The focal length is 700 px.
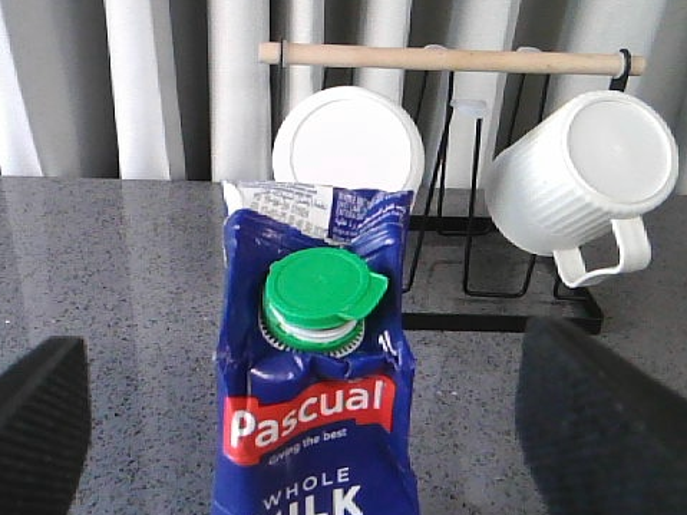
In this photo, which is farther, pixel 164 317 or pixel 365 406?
pixel 164 317

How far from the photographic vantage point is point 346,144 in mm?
389

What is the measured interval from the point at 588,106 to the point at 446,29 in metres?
0.214

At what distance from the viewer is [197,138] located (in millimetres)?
630

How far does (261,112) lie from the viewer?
58.7 centimetres

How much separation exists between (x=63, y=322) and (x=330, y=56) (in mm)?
247

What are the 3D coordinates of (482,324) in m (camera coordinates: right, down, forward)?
(0.093, 0.045, 0.483)

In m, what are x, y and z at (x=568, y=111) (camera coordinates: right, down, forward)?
(0.127, -0.082, 0.395)

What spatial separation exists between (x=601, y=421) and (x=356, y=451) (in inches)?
5.32

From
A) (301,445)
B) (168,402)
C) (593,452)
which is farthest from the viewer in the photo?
(168,402)

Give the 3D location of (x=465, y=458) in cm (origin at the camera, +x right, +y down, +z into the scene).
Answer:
(6.6, 10.8, 39.9)

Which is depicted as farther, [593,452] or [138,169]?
[138,169]

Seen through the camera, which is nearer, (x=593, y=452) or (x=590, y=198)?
(x=593, y=452)

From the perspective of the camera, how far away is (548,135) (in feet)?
1.322

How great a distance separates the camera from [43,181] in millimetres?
619

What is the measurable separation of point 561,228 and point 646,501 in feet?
1.191

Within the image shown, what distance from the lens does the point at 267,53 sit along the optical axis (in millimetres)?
429

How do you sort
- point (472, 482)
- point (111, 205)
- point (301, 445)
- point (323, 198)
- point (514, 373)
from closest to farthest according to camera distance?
point (301, 445) → point (323, 198) → point (472, 482) → point (514, 373) → point (111, 205)

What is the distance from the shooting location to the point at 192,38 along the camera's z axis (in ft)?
1.886

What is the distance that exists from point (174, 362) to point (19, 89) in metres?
0.289

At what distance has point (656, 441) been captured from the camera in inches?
3.03

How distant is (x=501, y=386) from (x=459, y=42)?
0.941 feet

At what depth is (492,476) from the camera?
0.390m
